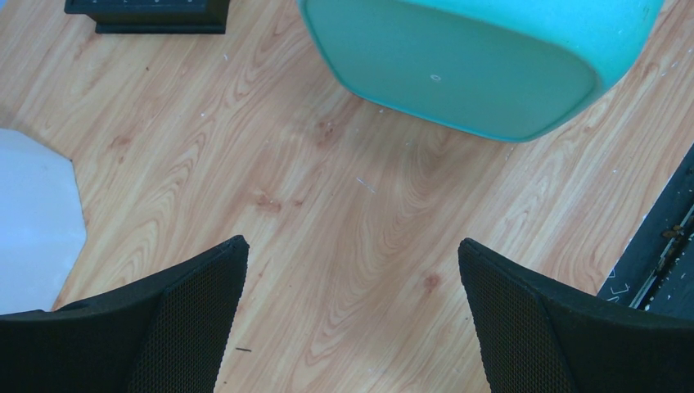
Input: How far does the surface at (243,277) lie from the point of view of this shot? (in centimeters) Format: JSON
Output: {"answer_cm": 14.7}
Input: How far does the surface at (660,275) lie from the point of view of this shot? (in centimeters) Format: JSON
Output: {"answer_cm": 28.3}
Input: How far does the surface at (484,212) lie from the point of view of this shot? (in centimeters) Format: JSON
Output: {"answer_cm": 30.7}
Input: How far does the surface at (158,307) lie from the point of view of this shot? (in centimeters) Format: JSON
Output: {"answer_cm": 8.3}
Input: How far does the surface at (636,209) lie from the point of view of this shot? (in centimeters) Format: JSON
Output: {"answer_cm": 28.7}
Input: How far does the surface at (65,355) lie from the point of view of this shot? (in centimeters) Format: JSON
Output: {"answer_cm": 5.7}
